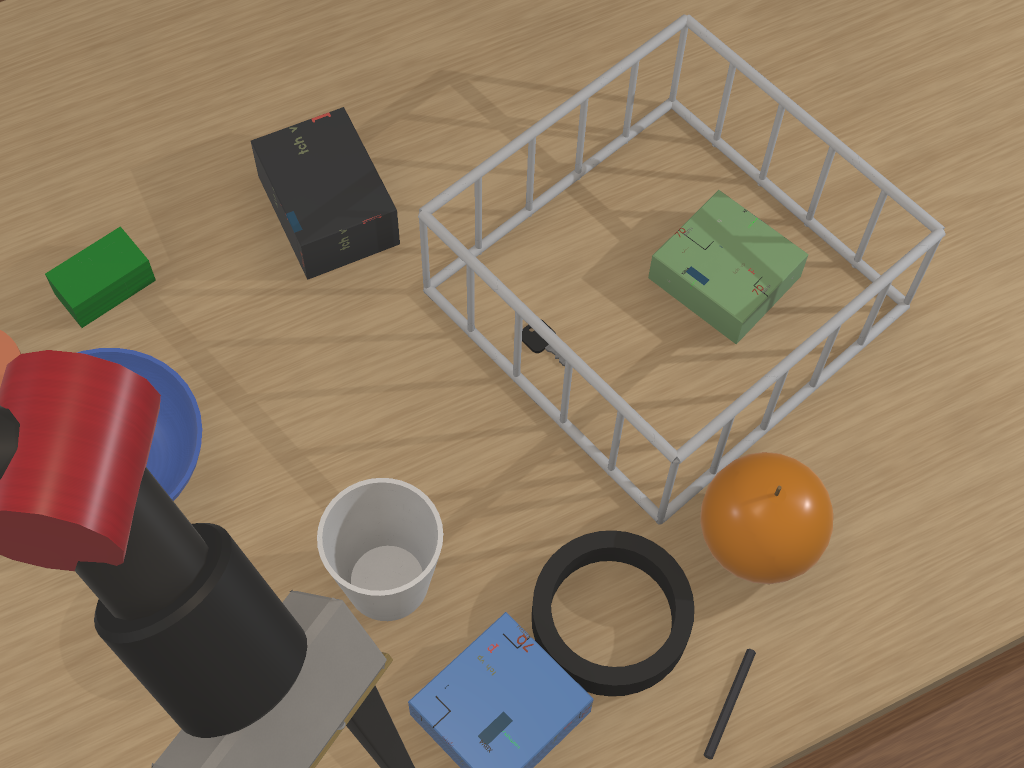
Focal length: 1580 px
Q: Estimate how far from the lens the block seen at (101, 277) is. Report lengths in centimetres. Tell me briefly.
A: Roughly 105.3 cm.
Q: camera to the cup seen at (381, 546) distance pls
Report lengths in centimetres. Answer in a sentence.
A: That's 99.5 cm.
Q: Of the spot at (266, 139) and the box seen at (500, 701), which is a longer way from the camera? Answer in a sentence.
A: The spot at (266, 139) is the more distant one.
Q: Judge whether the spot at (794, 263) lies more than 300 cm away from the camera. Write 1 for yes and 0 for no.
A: 0
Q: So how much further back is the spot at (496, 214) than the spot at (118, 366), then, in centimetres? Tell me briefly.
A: 46.9 cm more distance.
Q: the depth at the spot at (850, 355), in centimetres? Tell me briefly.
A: Depth: 105.8 cm.
